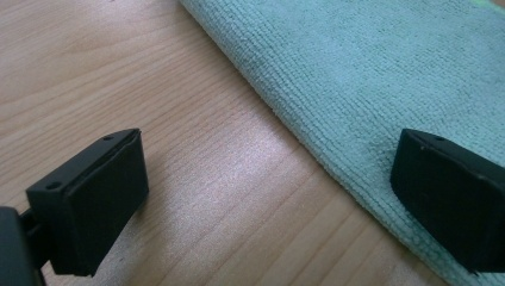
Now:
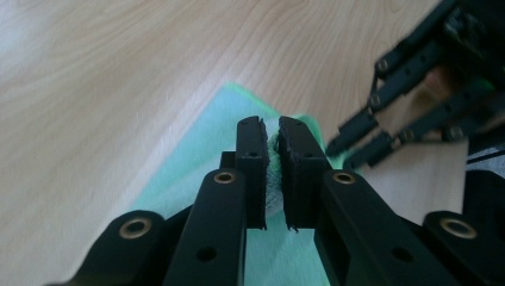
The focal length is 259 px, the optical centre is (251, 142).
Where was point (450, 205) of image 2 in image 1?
out of view
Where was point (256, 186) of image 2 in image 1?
moved
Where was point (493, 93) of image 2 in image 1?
moved
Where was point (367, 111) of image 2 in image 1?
moved
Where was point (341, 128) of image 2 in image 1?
moved
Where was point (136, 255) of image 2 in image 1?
on the gripper
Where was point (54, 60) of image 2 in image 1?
out of view
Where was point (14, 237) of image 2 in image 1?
[196, 130]
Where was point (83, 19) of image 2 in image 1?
out of view
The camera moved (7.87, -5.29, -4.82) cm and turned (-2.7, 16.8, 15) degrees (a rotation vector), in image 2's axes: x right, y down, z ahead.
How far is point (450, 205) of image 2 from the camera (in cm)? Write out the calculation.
In image 1: out of view, so can't triangulate
Estimated depth ~ 20.5 cm
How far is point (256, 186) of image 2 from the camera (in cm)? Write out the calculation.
In image 1: it moved, so can't triangulate
Estimated depth ~ 8.6 cm
